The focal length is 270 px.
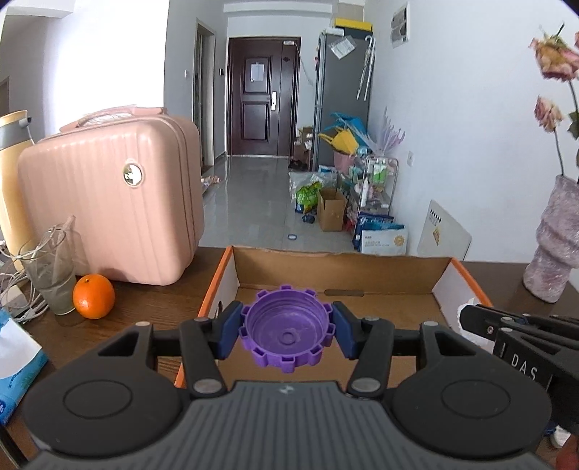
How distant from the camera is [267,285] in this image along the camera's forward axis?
379 mm

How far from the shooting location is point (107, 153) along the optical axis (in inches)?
9.88

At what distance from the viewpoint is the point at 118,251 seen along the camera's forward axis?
1.053 feet

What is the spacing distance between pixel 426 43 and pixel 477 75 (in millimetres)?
595

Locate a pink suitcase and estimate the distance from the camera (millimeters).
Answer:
(108,202), 283 millimeters

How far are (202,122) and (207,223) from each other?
6.311 feet

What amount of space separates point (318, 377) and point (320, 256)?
155 mm

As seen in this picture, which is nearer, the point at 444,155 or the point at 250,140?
the point at 444,155

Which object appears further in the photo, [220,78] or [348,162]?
[220,78]

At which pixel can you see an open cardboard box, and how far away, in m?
(340, 269), 0.364 m

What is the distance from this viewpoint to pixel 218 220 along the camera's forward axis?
2.36m

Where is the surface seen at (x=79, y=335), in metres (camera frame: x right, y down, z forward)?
(-0.275, 0.125, 0.263)

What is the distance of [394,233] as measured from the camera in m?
1.55

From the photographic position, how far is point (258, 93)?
3.95 metres

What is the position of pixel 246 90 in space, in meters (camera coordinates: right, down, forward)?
(-0.677, -2.463, 3.925)

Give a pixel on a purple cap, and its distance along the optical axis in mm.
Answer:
(287, 330), 143 mm

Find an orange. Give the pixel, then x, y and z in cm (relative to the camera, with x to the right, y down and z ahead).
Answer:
[93, 297], at (-25.0, 7.2, 27.6)

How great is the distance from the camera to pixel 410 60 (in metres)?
1.40

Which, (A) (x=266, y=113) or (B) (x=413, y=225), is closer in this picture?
(B) (x=413, y=225)

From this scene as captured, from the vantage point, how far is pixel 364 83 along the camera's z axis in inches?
92.79

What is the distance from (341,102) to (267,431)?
9.519 ft
